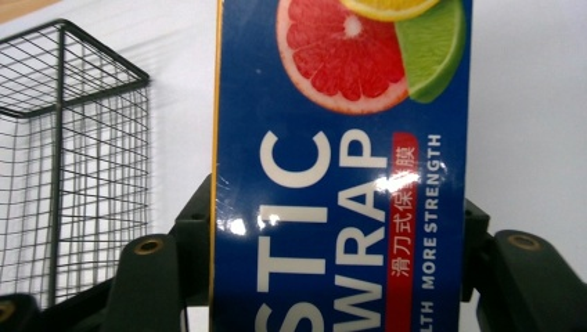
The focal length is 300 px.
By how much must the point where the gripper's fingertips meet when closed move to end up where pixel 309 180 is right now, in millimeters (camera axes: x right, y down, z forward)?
(-6, -4, -55)

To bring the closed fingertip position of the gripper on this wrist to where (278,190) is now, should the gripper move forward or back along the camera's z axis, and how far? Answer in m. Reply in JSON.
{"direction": "back", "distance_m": 0.055}

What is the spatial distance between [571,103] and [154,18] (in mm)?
320

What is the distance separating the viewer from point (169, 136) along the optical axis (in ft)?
0.79

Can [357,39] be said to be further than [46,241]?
No

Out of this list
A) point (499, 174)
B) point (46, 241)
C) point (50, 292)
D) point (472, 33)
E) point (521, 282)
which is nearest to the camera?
point (521, 282)

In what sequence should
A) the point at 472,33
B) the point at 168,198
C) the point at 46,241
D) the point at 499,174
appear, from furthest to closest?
the point at 46,241 > the point at 168,198 > the point at 472,33 > the point at 499,174

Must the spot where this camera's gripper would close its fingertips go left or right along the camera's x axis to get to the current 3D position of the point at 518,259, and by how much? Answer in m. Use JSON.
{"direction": "right", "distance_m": 0.036}

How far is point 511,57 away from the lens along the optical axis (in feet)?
0.62

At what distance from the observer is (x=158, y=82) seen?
10.01 inches

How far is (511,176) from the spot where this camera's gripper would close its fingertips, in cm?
13.8

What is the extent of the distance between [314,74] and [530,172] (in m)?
0.18

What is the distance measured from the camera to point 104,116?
259 millimetres

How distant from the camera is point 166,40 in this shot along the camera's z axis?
26.1 centimetres

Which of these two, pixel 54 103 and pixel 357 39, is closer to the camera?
pixel 357 39

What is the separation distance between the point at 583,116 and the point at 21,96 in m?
0.45

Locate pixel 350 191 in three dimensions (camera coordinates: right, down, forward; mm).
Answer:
(11, 5, 57)

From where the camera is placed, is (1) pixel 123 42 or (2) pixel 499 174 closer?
(2) pixel 499 174

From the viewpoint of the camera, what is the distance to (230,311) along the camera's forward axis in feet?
0.20

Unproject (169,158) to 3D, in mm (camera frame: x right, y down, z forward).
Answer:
(-97, -6, 237)

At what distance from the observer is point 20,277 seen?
0.845ft

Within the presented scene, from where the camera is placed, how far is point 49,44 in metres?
0.29

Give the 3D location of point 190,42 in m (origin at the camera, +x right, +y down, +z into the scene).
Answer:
(-0.087, -0.105, 0.255)

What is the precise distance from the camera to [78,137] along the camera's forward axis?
0.859 feet

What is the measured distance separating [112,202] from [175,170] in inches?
2.37

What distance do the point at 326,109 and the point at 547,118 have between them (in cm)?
19.2

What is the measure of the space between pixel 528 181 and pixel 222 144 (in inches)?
7.56
